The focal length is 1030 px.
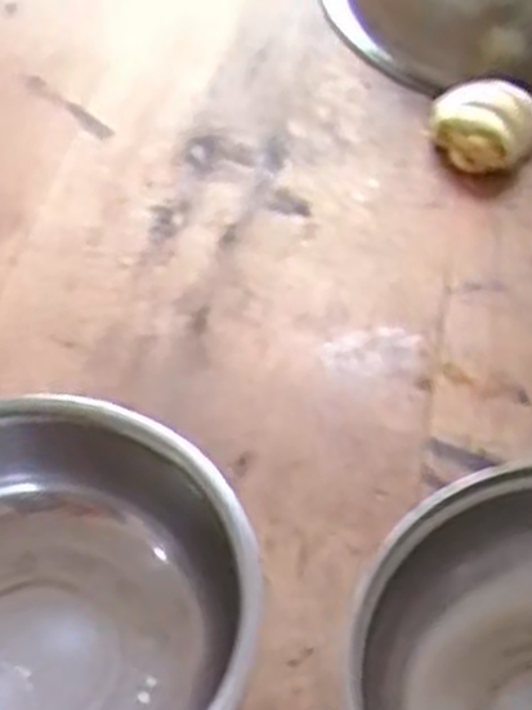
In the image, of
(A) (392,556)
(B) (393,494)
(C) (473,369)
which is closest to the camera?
(A) (392,556)

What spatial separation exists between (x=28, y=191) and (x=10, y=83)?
0.141 meters

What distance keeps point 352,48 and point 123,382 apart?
0.421 meters

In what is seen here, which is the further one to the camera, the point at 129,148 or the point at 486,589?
the point at 129,148

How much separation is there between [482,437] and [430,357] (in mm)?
71

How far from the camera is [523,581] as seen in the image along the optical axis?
54.5cm

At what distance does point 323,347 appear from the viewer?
2.344ft

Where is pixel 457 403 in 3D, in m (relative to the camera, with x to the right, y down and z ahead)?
(0.127, 0.033, 0.683)

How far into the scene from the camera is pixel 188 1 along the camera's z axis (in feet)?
3.248

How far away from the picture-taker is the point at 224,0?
0.991 metres

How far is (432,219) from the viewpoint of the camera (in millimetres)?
799

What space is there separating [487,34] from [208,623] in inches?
22.77

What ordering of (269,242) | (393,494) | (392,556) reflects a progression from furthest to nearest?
(269,242) → (393,494) → (392,556)

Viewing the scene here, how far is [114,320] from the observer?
28.49 inches

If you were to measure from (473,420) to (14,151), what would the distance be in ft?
1.376

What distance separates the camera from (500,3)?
0.931m

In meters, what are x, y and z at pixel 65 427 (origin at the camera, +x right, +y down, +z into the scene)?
(-0.111, 0.040, 0.570)

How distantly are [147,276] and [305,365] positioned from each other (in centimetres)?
13.6

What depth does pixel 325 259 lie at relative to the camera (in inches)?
30.18

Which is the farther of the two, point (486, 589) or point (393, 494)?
point (393, 494)

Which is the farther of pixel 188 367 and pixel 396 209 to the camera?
pixel 396 209

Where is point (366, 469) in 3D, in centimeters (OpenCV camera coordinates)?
(6.3, 7.2, 64.3)

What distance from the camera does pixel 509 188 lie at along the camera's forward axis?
2.687ft
